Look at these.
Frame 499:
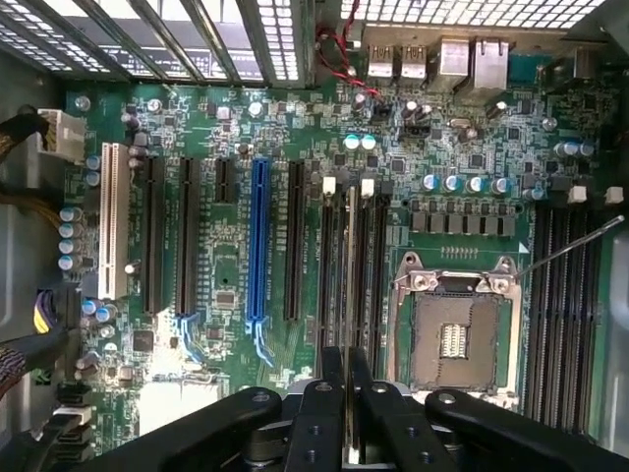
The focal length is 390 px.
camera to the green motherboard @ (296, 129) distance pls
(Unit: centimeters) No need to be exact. Roughly 22 cm.
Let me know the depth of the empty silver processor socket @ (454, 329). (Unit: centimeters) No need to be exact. Roughly 23 cm.
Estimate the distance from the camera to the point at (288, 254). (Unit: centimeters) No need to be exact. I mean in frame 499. Roughly 22 cm.
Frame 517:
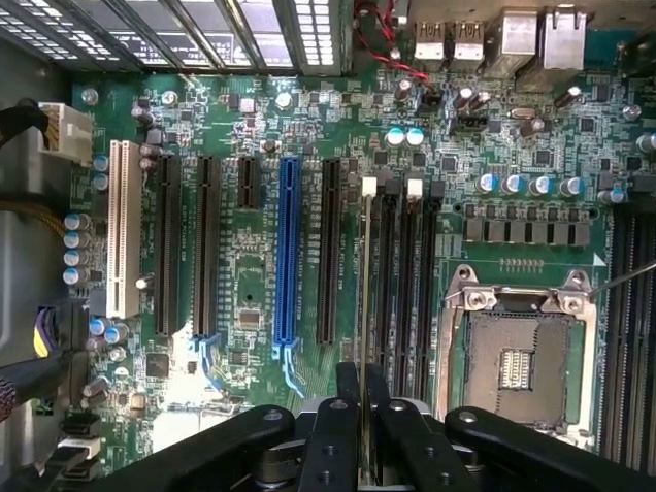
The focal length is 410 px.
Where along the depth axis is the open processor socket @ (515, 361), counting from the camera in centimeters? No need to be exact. Roughly 20 cm.
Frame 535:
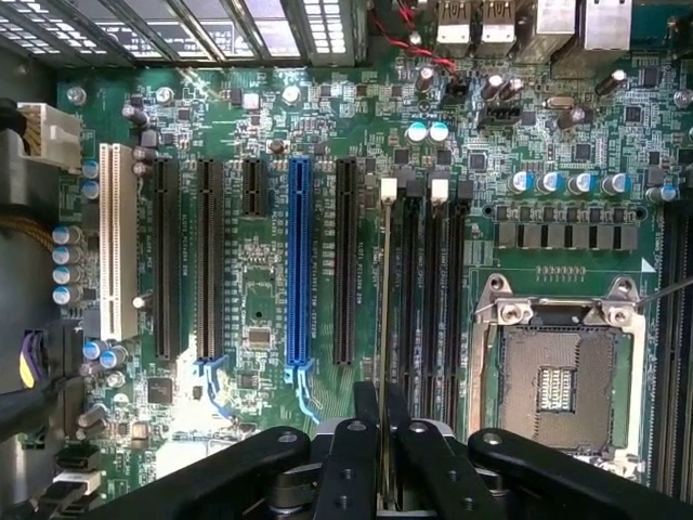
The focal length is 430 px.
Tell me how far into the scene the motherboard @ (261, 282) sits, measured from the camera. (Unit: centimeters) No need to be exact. Roughly 20 cm.
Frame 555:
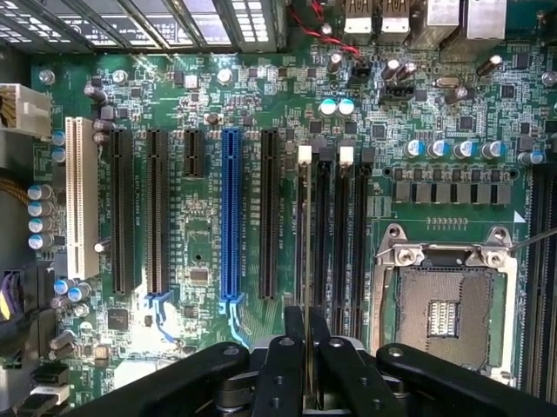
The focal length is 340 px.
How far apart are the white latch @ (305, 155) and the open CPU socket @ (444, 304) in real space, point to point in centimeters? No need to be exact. Roughly 11 cm.
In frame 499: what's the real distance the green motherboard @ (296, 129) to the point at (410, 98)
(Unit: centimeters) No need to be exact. Roughly 7 cm.
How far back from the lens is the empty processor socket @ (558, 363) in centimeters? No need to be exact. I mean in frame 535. Roughly 19 cm.
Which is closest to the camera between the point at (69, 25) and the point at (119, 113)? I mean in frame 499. The point at (69, 25).
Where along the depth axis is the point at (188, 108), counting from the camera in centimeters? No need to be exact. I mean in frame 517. Roughly 21 cm.
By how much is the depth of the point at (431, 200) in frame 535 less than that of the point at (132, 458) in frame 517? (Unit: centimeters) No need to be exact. 3 cm.
